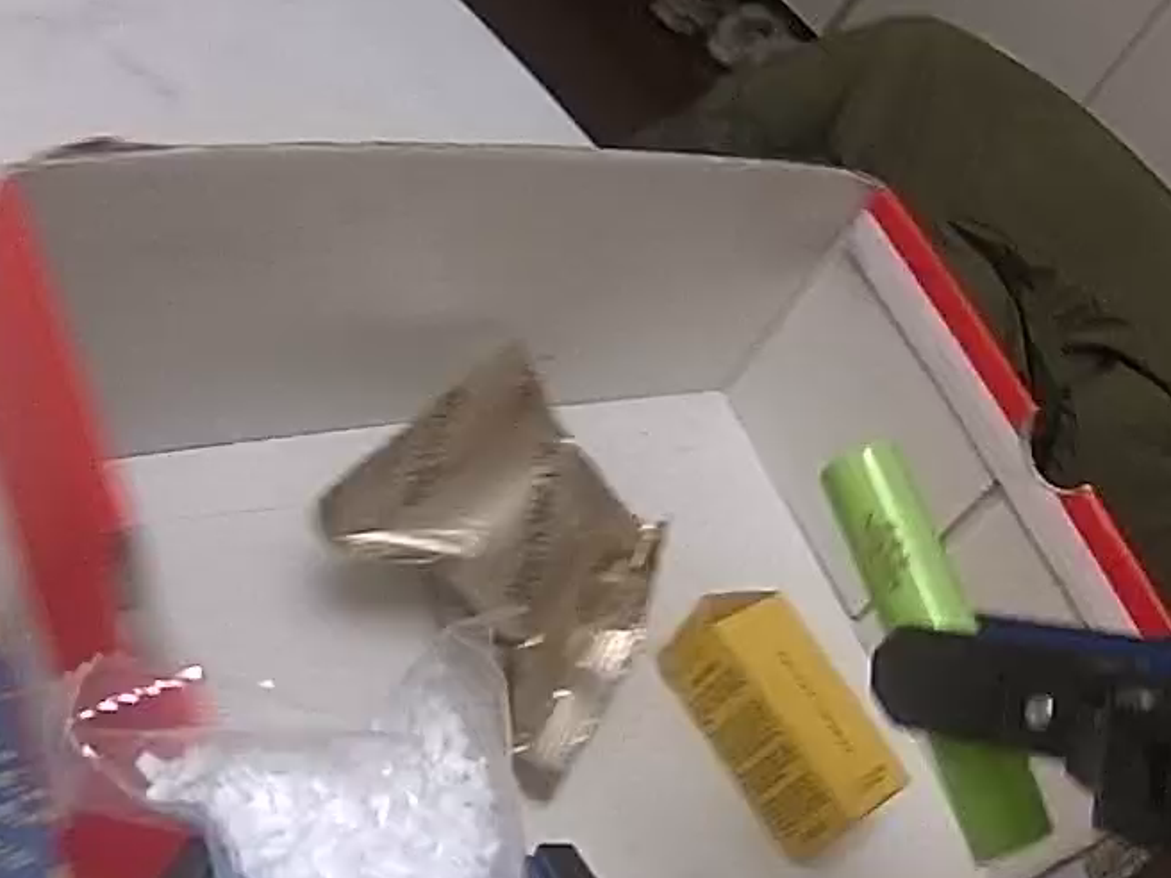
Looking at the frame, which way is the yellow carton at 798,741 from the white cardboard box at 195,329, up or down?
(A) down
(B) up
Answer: (A) down
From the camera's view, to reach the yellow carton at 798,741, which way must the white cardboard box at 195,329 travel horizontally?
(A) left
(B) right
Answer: (B) right
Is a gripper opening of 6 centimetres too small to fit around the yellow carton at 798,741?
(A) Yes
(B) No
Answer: (B) No
